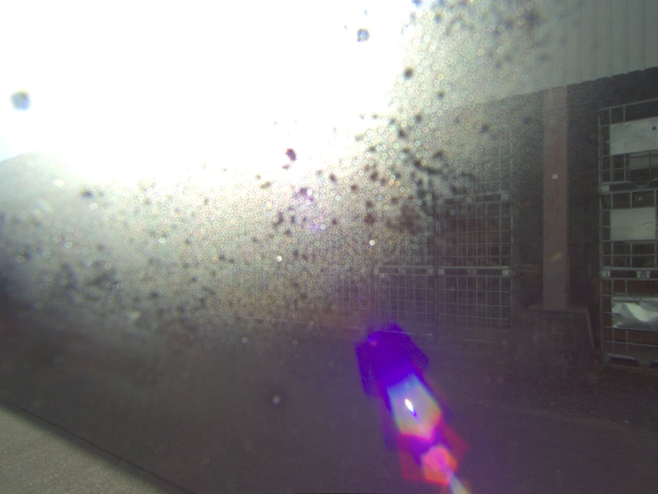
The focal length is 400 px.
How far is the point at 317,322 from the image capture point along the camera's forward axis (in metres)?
8.39

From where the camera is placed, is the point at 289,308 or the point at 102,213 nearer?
the point at 289,308

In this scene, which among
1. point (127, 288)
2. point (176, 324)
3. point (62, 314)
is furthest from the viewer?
point (127, 288)

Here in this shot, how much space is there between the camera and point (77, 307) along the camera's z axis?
12792 millimetres

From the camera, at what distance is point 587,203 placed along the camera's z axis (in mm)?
17616

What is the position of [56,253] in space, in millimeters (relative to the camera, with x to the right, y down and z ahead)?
(-16608, 386, 24983)

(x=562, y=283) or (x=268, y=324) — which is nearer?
(x=562, y=283)

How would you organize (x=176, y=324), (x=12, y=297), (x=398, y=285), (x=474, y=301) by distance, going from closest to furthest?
1. (x=474, y=301)
2. (x=398, y=285)
3. (x=176, y=324)
4. (x=12, y=297)

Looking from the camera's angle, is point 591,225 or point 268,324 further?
point 591,225

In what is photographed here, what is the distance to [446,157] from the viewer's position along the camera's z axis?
24.3ft

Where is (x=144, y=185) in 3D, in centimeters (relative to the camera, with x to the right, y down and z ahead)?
(-936, -298, 2077)

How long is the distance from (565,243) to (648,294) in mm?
1719

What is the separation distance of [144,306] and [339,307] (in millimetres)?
7499

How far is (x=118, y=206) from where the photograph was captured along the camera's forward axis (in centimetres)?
2695

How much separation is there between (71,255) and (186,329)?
21400 millimetres

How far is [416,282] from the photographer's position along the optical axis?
861 cm

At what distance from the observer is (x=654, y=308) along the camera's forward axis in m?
5.16

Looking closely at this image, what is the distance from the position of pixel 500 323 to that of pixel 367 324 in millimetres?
2500

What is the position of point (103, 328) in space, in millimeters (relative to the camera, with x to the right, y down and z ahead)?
(-5016, 1743, 9063)

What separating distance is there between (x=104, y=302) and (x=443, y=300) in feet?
38.3

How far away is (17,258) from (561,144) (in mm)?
22241

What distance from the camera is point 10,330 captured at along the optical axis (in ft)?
28.4

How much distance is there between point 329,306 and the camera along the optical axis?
9.60m
